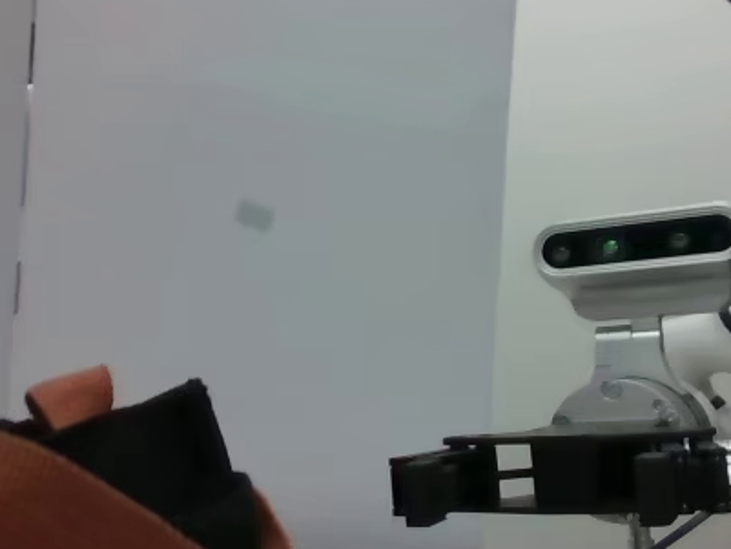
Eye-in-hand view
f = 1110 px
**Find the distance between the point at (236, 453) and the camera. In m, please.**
0.93

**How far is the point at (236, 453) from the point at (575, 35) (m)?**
1.52

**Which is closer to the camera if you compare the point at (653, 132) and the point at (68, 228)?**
point at (68, 228)

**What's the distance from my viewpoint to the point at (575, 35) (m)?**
2.21

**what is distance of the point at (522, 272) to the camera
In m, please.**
2.27

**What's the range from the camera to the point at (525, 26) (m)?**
2.23

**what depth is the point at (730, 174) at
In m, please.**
2.20

